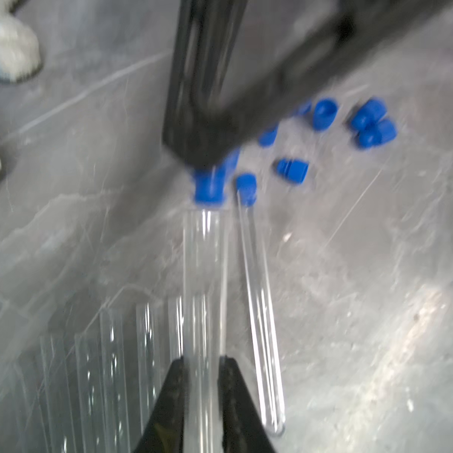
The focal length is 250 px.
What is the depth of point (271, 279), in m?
0.18
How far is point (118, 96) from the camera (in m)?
0.24
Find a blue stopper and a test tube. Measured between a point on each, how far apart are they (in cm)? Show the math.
Blue stopper: at (325, 110), depth ≈ 18.9 cm
Test tube: at (196, 353), depth ≈ 17.8 cm
Offset in the image plane ≈ 19.0 cm
Depth offset = 18.9 - 17.8 = 1.1 cm
Distance = √(offset in the image plane² + depth offset²) = √(19.0² + 1.1²) = 19.0 cm
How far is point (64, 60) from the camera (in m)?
0.27
